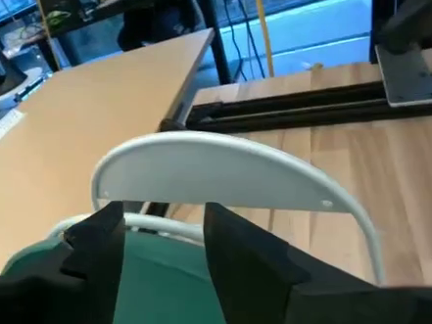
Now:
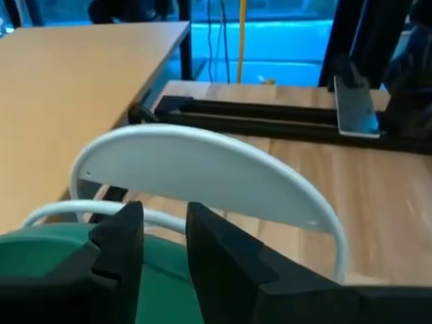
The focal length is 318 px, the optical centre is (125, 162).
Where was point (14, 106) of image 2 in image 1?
[57, 144]
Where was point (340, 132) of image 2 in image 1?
[390, 104]
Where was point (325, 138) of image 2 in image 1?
[374, 114]
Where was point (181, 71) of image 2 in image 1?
[219, 77]
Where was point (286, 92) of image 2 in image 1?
[323, 74]
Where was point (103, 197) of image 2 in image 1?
[145, 212]
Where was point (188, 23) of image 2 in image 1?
[211, 31]
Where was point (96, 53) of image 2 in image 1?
[126, 79]
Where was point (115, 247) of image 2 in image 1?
on the gripper
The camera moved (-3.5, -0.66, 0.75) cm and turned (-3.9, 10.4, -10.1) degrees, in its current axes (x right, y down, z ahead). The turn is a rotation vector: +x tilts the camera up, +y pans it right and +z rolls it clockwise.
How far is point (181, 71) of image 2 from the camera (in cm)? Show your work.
In image 1: (219, 77)
Lens distortion: small
With the camera's turn undone = (219, 77) rotated by (3.9, -10.4, 10.1) degrees = (175, 70)
Parallax in x = 175 − 181 = -6 px, too small to triangulate
Depth ≈ 208.8 cm
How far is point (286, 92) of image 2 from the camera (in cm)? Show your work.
In image 1: (323, 74)
Lens distortion: small
With the camera's turn undone = (323, 74) rotated by (3.9, -10.4, 10.1) degrees = (266, 88)
Parallax in x = 266 − 286 = -20 px
Pixels from centre = 266 − 125 = 141 px
Depth = (focal length × move right − pixels from centre × move ahead) ÷ parallax = (318 × (-3.5) − 141 × 0.75) ÷ (-20) = (-1113 − 105.75) ÷ (-20) = -1218.75 ÷ (-20) = 60.9 cm
